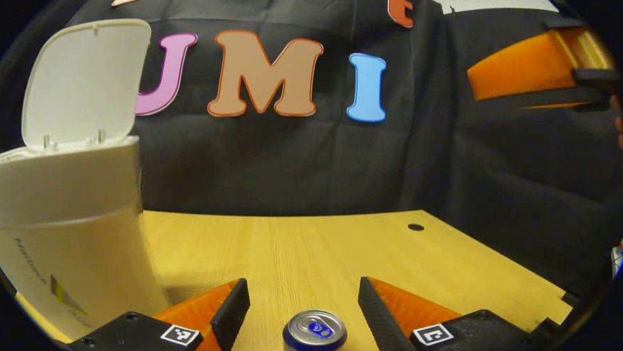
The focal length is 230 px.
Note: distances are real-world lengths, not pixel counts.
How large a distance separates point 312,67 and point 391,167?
457 mm

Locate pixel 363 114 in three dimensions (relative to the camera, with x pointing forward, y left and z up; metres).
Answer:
(0.686, -0.168, 0.223)

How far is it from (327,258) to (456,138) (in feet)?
2.171

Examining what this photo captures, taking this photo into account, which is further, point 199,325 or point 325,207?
point 325,207

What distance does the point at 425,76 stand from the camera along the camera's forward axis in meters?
0.682

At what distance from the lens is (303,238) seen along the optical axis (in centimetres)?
52.3

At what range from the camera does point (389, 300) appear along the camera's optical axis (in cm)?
10.5

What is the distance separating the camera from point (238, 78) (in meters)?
0.548

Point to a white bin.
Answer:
(66, 222)

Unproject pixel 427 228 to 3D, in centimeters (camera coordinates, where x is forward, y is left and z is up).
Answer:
(62.0, -36.6, -18.9)

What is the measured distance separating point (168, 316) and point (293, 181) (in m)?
0.644

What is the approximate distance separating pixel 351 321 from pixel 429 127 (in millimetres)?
731

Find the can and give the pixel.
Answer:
(314,340)

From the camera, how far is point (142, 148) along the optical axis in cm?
50.9

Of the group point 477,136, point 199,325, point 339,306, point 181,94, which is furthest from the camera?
point 477,136

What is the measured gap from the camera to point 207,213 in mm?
639

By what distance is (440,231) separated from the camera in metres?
0.597

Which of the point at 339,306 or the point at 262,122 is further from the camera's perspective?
the point at 262,122

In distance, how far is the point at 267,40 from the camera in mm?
548
